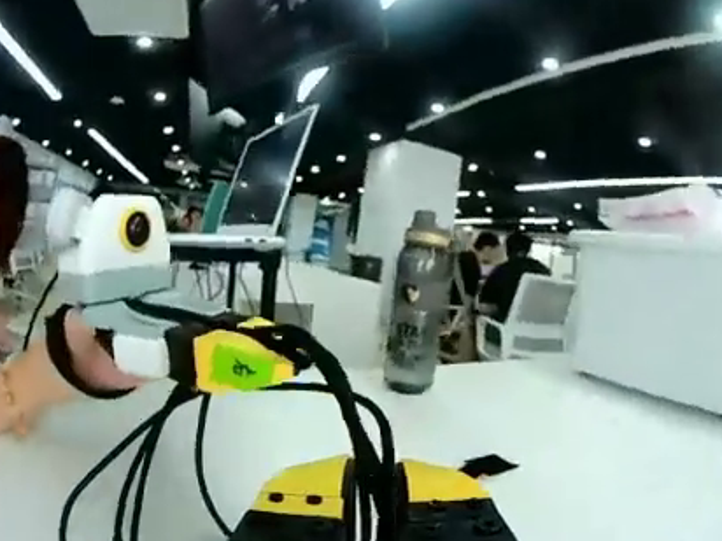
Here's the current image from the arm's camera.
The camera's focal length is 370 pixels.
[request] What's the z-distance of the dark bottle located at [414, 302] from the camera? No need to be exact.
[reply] 0.48 m
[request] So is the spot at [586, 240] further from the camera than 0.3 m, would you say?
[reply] Yes
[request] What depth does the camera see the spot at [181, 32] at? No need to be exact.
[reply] 2.33 m
